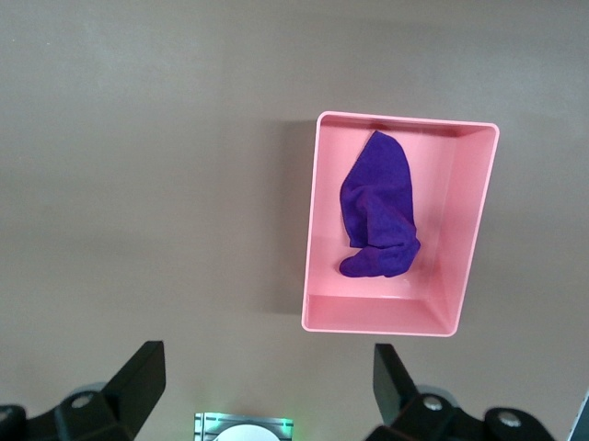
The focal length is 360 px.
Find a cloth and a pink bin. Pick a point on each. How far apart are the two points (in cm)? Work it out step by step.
Cloth: at (379, 206), depth ≈ 55.1 cm
Pink bin: at (377, 326), depth ≈ 55.6 cm
Difference in the image plane ≈ 18.8 cm
Depth difference = 55.6 − 55.1 = 0.5 cm
Total distance = √(difference in the image plane² + depth difference²) = √(18.8² + 0.5²) = 18.8 cm
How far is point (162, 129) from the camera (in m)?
0.546
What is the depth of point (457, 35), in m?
0.520
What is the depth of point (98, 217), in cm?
58.3
